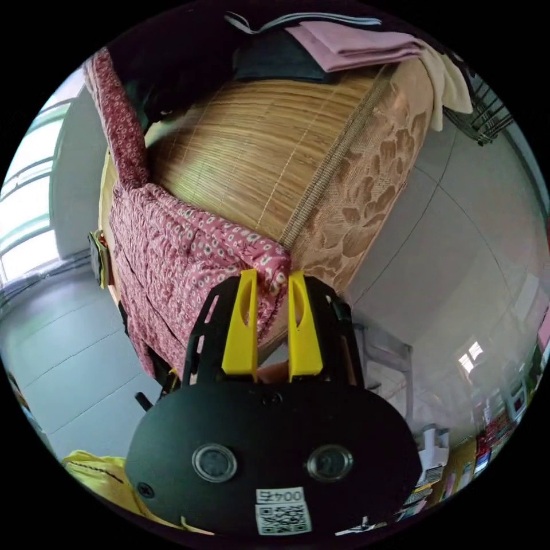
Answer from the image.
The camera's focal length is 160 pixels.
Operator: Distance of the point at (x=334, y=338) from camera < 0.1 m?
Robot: Yes.
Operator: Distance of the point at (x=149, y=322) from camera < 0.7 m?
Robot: Yes.
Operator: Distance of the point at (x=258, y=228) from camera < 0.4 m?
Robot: Yes.
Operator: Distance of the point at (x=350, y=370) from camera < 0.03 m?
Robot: No.
